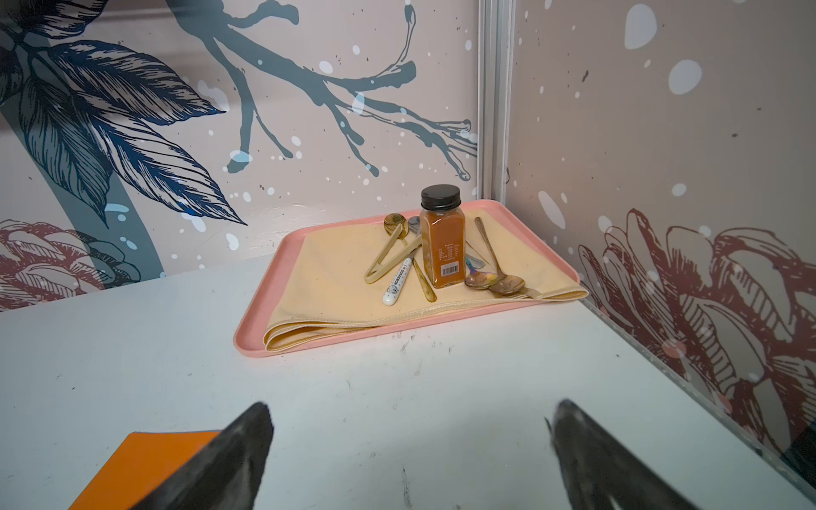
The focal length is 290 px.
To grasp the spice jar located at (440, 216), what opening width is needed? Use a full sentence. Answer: The physical width of the spice jar located at (440, 216) comes out to 47 millimetres.
